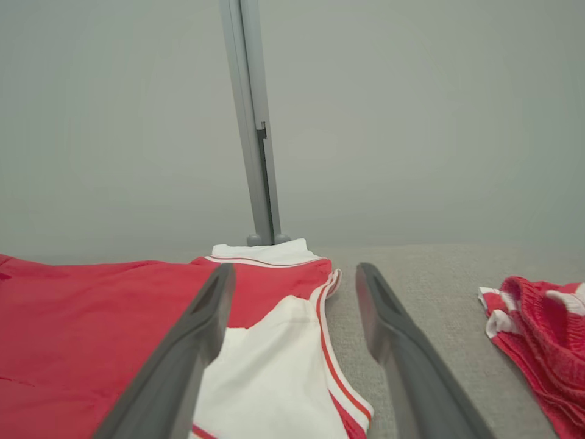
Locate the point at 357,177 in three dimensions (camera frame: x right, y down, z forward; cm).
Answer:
(14.2, -9.4, 69.3)

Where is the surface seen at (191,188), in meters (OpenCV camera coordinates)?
(-0.253, -0.077, 0.749)

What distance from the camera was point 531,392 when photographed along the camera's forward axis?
19.0 cm

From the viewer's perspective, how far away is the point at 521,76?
0.583 m

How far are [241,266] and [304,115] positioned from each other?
40.8cm

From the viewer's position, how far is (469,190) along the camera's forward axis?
0.677 m

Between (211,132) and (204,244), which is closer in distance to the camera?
(211,132)

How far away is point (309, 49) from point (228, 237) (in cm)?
46.7

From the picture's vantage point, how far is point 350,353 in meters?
0.228

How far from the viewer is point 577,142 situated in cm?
61.4

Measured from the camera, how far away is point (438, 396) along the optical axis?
0.060 meters

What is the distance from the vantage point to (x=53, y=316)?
0.281 meters

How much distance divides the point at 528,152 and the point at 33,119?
1121mm

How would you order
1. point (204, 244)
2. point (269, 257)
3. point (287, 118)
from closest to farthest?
point (269, 257), point (287, 118), point (204, 244)

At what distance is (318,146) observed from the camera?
0.675 meters

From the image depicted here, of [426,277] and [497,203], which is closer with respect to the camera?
[426,277]

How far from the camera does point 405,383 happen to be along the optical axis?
65 millimetres

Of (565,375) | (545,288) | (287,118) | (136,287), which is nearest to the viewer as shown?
(565,375)

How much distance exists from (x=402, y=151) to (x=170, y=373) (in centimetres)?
67.5

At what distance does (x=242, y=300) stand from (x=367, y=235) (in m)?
0.508

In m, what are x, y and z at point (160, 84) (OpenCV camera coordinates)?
(-0.286, -0.289, 0.662)

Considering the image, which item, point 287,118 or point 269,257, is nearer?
point 269,257

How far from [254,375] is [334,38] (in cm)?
60.7
